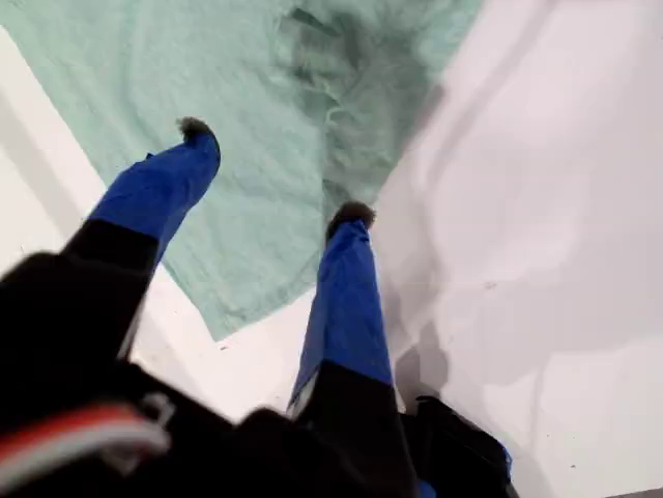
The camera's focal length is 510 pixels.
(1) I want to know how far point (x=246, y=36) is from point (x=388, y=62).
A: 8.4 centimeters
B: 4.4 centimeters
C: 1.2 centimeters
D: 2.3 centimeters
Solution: A
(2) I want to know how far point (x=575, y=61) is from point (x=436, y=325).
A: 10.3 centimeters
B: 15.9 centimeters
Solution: B
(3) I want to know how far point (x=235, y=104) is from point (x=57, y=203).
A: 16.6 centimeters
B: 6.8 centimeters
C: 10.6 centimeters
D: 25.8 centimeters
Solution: A
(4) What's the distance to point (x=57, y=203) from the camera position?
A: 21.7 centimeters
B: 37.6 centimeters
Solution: B
